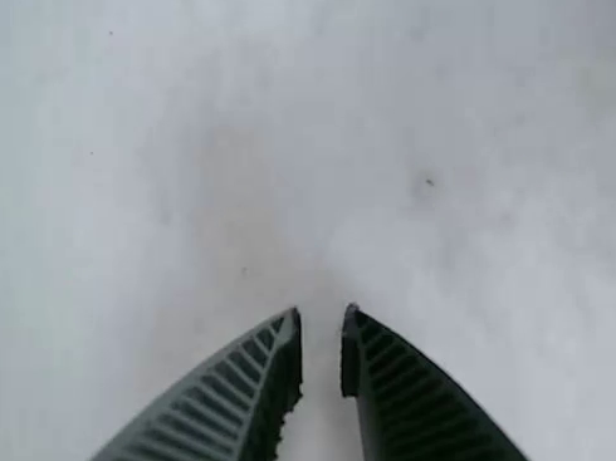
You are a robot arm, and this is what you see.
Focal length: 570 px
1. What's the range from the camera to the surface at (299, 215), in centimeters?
Along the camera's viewing axis, the surface at (299, 215) is 15.0 cm out.
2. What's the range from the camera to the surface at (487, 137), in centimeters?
Along the camera's viewing axis, the surface at (487, 137) is 12.7 cm out.
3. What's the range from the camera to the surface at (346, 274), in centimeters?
Along the camera's viewing axis, the surface at (346, 274) is 14.2 cm out.
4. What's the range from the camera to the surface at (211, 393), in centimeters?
Along the camera's viewing axis, the surface at (211, 393) is 10.1 cm out.
